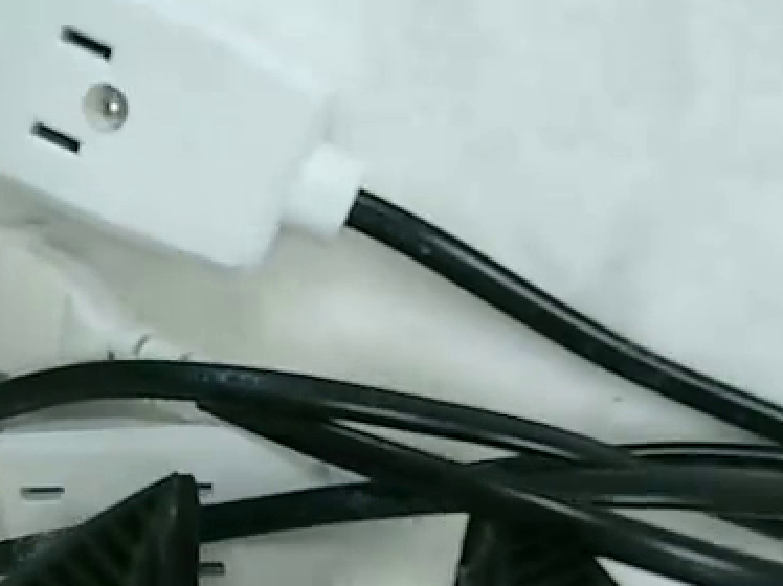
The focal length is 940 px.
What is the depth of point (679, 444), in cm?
12.9
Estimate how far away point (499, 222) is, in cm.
12.7
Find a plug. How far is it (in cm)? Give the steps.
Location: (84, 88)
Opposite edges: (85, 218), (188, 13)
Size in the image = sqrt((188 - 85)^2 + (218 - 13)^2) = 229 px
True size: about 2.8 cm
Depth = focal length * true size / size in the image = 940 * 2.8 / 229 = 11.5 cm
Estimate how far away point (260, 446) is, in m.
0.13
